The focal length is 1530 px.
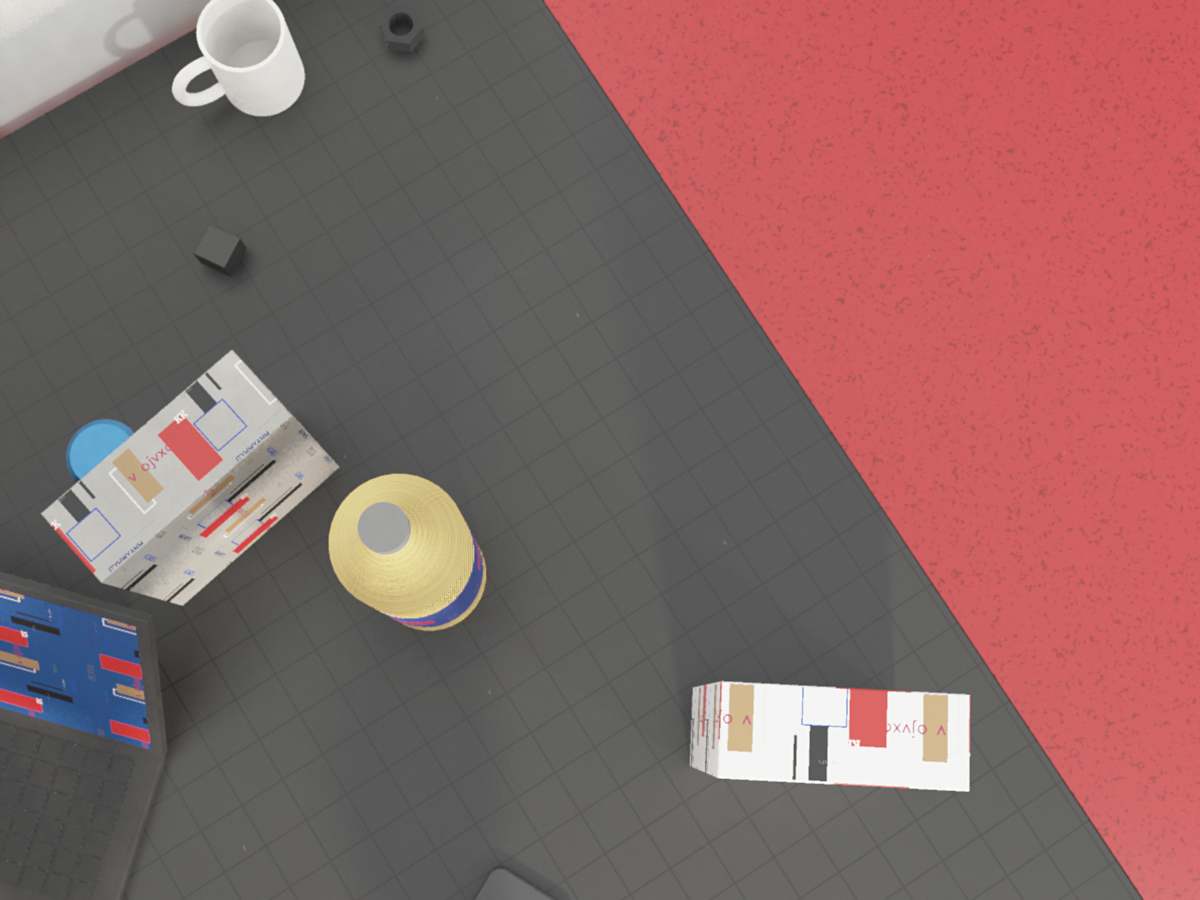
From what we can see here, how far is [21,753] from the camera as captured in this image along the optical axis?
3.825ft

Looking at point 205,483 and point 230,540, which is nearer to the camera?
point 205,483

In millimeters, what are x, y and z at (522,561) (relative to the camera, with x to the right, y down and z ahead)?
(-61, 88, 1210)

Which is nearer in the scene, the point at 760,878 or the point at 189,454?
the point at 189,454

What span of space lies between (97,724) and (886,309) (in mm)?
1365

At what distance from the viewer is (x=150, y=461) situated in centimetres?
100.3

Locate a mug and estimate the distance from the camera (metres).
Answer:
[245,46], 1.275 metres

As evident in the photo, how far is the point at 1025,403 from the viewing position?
2168 mm

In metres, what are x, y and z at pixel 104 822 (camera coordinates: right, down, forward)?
(-0.375, 0.282, 1.157)

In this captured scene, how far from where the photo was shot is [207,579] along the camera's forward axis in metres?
1.191

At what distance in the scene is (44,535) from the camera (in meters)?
1.206

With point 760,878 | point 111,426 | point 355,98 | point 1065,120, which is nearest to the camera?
point 111,426

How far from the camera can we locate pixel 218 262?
121.9cm

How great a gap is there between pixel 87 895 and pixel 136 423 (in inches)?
14.33

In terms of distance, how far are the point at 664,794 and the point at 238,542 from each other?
0.381 meters

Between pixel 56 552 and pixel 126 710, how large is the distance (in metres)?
0.159

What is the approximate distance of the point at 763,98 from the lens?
2238 millimetres

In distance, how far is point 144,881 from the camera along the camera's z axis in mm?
1163
